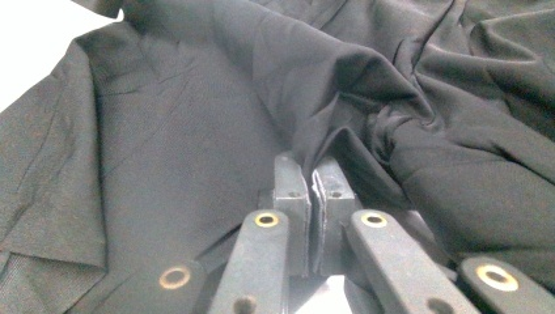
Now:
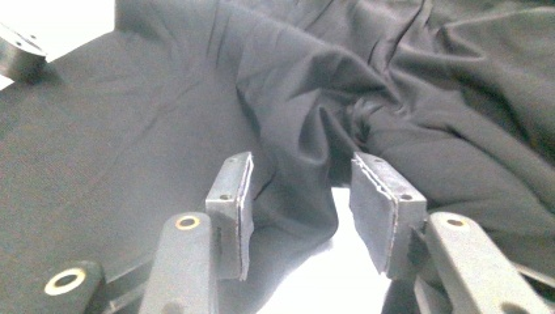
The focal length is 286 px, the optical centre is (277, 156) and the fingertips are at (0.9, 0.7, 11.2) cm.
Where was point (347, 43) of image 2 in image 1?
[368, 43]
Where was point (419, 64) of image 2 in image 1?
[452, 68]
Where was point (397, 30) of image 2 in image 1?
[425, 28]
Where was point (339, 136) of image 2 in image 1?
[357, 150]
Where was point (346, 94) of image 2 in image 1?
[368, 101]
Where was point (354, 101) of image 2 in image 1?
[377, 109]
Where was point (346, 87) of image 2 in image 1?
[370, 92]
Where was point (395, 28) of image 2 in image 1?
[424, 25]
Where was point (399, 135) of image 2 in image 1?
[432, 154]
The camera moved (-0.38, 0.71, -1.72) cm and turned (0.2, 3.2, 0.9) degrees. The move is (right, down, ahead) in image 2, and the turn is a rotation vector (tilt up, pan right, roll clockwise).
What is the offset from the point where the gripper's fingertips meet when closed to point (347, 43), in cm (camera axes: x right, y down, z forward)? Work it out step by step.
Same point in image 1: (368, 43)
Lens distortion: small
Corrected for the turn = (368, 43) rotated by (-0.2, -3.2, -0.9) degrees = (349, 45)
Disparity in x = 349 - 347 = 2 px, too small to triangulate
Estimated depth: about 17.4 cm
Right of the camera = (x - centre x) * depth / focal length = (347 - 277) * 17.4 / 286 = 4.3 cm
Down from the camera = (y - centre y) * depth / focal length = (43 - 156) * 17.4 / 286 = -6.9 cm
From the fingertips = (right, down, depth) - fingertips = (4.3, -6.9, 17.4) - (0.9, 0.7, 11.2) = (3.4, -7.6, 6.2) cm
Would the fingertips close on that exact spot? no
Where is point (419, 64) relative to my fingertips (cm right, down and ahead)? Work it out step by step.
Same point in image 1: (452, 68)
Lens distortion: small
Corrected for the turn = (452, 68) rotated by (-0.2, -3.2, -0.9) degrees = (429, 69)
Disparity in x = 429 - 419 = 10 px
Pixels from centre = 429 - 277 = 152 px
Depth = (focal length * move right - pixels from centre * move ahead) / disparity = (286 * (-0.38) - 152 * (-1.72)) / 10 = (-108.68 - (-261.44)) / 10 = 152.76 / 10 = 15.3 cm
Right of the camera = (x - centre x) * depth / focal length = (419 - 277) * 15.3 / 286 = 7.6 cm
Down from the camera = (y - centre y) * depth / focal length = (64 - 156) * 15.3 / 286 = -4.9 cm
From the fingertips = (right, down, depth) - fingertips = (7.6, -4.9, 15.3) - (0.9, 0.7, 11.2) = (6.7, -5.6, 4.1) cm
Would the fingertips close on that exact spot? no
